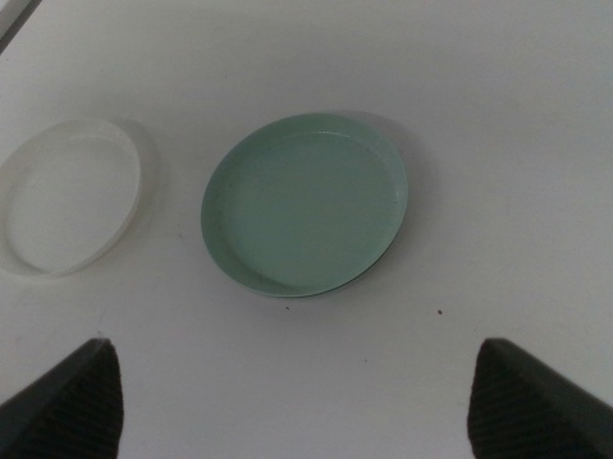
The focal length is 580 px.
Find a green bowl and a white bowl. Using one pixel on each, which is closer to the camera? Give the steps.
Green bowl: at (306, 203), depth ≈ 52.5 cm
White bowl: at (60, 193), depth ≈ 62.2 cm
Comparison: 52.5 < 62.2
Closer to the camera: green bowl
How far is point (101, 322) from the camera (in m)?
0.535
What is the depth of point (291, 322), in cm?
48.5
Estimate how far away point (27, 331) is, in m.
0.553
